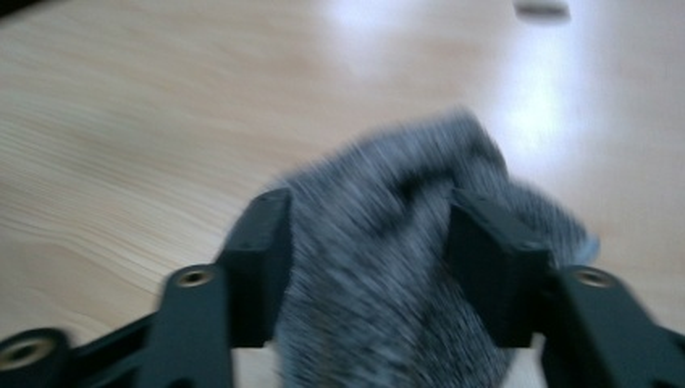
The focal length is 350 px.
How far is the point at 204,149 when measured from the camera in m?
0.250

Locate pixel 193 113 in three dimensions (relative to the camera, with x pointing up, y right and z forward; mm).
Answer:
(64, -120, 282)

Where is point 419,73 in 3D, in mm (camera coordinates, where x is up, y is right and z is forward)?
(104, 67, 304)

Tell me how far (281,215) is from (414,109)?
0.204m

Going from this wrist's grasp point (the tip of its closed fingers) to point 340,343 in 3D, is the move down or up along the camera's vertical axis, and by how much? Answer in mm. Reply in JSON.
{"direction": "down", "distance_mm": 50}

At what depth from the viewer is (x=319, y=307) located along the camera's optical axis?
148 millimetres

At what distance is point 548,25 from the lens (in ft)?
1.166

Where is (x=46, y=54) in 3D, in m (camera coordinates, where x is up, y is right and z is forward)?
(0.150, -0.317, 0.375)

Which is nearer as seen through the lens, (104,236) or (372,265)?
(372,265)

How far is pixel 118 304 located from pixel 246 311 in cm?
13.9

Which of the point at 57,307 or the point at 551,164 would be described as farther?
the point at 551,164

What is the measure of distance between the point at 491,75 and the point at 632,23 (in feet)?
0.599

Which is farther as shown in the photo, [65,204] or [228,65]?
[228,65]

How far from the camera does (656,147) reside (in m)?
0.228

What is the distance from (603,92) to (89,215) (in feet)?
1.228

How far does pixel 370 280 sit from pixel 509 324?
2.90 inches

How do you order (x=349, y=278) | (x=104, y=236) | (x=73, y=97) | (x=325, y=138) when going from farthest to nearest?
(x=73, y=97), (x=325, y=138), (x=104, y=236), (x=349, y=278)

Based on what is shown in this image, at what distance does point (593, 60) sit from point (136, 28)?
478mm

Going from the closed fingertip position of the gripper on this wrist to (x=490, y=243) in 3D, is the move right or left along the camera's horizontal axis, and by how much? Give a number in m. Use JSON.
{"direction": "right", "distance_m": 0.024}

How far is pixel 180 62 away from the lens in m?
0.343

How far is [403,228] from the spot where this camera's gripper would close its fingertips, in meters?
0.055

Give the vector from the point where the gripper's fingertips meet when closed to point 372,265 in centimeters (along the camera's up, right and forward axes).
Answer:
(-2.4, 0.4, 3.6)

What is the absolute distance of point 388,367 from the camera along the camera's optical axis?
4.71 inches

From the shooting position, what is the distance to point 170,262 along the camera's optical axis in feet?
0.616

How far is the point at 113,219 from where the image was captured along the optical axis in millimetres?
211

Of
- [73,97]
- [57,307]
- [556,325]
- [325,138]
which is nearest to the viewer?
[556,325]

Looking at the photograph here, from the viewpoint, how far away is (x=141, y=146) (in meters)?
0.257
